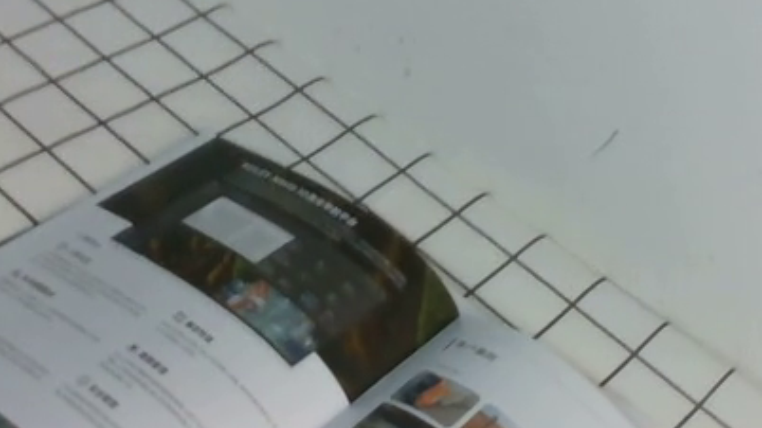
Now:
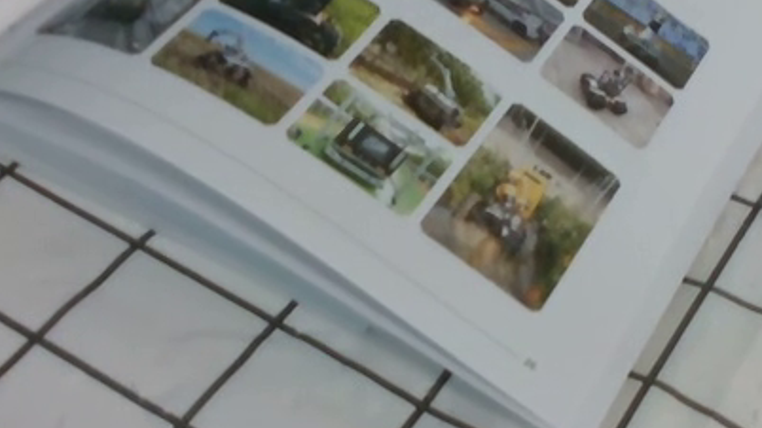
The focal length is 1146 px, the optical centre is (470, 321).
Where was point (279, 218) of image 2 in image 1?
out of view
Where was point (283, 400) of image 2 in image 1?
out of view
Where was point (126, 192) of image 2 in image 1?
out of view
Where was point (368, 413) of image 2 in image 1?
out of view
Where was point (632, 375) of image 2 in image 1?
out of view
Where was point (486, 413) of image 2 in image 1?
out of view
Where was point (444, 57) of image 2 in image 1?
out of view
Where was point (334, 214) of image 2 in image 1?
out of view
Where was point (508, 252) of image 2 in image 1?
out of view
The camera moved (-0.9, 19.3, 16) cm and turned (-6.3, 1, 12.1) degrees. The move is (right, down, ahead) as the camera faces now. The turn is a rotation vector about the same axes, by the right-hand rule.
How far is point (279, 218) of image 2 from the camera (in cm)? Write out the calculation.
In image 1: out of view, so can't triangulate
Depth by eye: about 30.0 cm
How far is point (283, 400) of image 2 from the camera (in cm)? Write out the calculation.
In image 1: out of view, so can't triangulate
Depth by eye: about 30.8 cm
